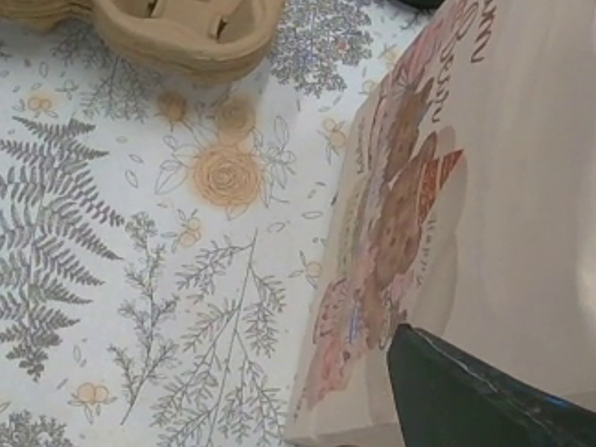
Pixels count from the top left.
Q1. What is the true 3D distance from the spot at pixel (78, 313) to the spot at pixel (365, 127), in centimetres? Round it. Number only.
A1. 19

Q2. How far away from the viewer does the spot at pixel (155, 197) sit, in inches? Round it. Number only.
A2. 17

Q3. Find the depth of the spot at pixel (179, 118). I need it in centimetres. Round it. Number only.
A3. 45

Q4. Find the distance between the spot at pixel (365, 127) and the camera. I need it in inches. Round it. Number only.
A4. 16

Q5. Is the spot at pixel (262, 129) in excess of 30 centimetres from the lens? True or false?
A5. True.

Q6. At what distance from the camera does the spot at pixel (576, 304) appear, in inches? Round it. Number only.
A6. 6

